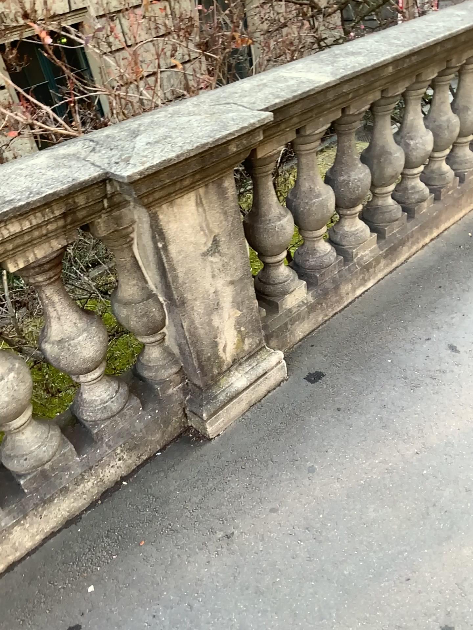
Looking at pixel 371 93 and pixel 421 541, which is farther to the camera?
pixel 371 93

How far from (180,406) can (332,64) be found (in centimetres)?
138

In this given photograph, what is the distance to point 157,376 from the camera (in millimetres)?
1853

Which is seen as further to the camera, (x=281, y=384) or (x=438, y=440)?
(x=281, y=384)

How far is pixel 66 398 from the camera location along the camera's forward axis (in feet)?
5.83

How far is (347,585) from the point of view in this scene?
1.42 m

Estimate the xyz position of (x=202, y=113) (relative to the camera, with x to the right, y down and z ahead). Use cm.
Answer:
(-10, -59, 158)

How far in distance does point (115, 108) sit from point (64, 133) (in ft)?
0.91

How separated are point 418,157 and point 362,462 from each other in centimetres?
159

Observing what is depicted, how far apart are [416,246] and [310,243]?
0.82 m

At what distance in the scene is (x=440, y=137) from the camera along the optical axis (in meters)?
2.66

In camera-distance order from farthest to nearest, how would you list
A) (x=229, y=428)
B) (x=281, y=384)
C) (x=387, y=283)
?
(x=387, y=283) > (x=281, y=384) > (x=229, y=428)

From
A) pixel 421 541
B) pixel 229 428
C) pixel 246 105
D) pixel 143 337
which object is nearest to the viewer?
pixel 421 541

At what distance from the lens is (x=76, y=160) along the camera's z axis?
1358 millimetres

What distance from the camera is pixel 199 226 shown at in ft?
5.23

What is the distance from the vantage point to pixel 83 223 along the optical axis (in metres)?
1.39

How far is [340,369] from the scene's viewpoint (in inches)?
83.3

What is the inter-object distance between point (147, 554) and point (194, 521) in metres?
0.17

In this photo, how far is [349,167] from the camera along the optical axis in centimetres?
221

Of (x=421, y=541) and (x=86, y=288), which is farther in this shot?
(x=86, y=288)

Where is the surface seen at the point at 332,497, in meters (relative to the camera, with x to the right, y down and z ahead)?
(0.31, 0.60, 1.64)

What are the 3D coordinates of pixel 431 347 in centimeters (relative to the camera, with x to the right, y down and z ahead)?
(80, 16, 213)

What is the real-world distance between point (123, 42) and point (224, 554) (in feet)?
6.04
